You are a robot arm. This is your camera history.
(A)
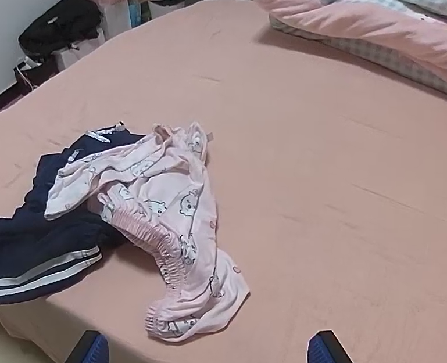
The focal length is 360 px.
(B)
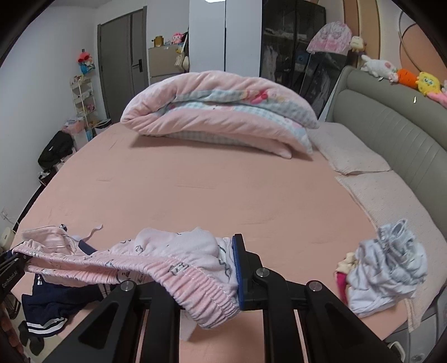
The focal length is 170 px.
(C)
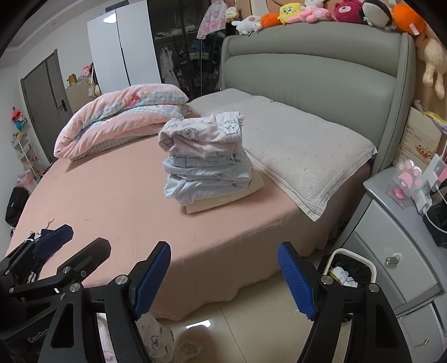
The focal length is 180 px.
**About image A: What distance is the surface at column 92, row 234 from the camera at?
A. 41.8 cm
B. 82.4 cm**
A

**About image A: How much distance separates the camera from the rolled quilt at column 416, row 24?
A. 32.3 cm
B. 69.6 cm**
B

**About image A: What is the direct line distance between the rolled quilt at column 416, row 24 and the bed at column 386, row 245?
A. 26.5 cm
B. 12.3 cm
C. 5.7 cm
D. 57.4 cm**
D

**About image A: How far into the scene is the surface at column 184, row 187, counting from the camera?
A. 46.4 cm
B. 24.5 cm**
A

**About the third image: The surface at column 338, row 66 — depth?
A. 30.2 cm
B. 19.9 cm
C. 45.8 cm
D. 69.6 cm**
C

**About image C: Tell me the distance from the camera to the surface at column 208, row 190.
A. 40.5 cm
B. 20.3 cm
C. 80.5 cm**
A

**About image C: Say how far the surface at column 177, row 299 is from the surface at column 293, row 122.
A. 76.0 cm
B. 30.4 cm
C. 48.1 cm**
A

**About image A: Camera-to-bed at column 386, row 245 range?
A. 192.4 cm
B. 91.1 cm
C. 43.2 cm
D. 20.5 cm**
C

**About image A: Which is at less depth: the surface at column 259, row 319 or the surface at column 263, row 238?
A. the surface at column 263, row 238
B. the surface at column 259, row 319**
B

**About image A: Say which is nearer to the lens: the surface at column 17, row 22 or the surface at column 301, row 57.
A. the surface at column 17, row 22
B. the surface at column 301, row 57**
B

